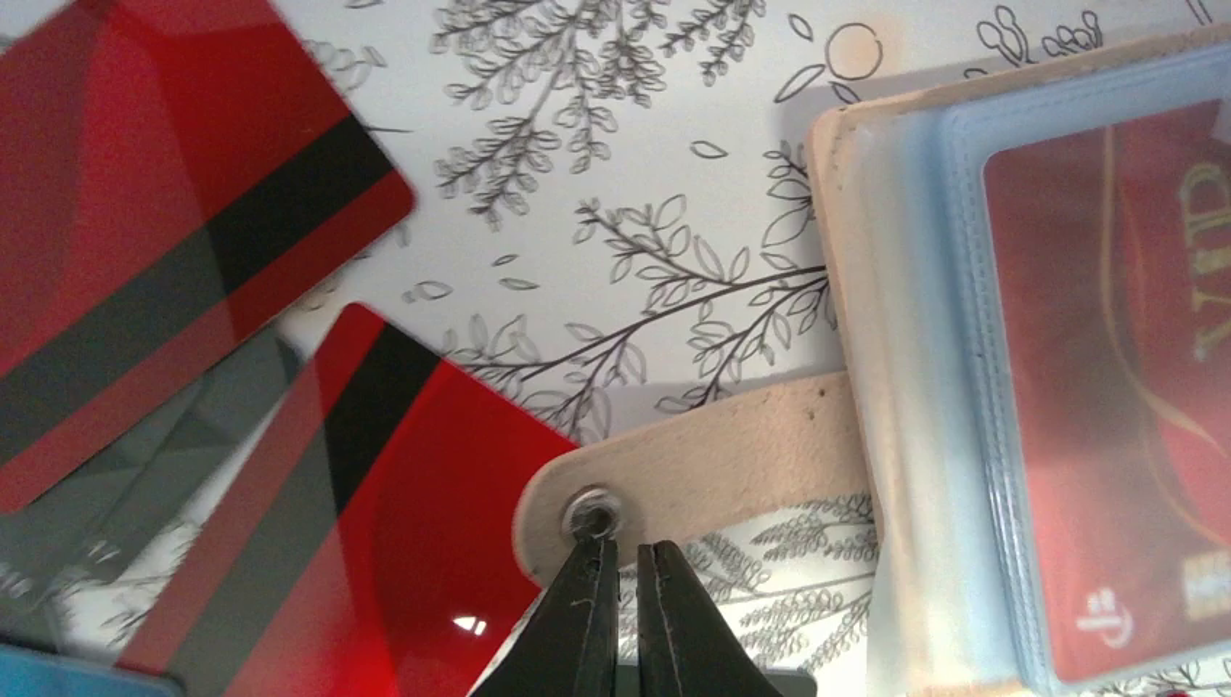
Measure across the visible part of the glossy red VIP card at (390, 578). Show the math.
True span ≈ 5.3 cm
Edges: (236, 481), (497, 646)
Apparent span = √((497 - 236)² + (646 - 481)²) = 309 px
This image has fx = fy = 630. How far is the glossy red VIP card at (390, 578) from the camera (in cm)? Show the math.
Distance from the camera = focal length · true span / apparent span = 630 · 5.3 / 309 = 10.8 cm
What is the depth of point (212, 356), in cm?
10.2
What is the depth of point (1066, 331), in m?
0.09
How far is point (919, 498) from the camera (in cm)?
9.8
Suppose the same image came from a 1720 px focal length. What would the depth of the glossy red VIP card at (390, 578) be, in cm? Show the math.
Distance from the camera = focal length · true span / apparent span = 1720 · 5.3 / 309 = 29.5 cm
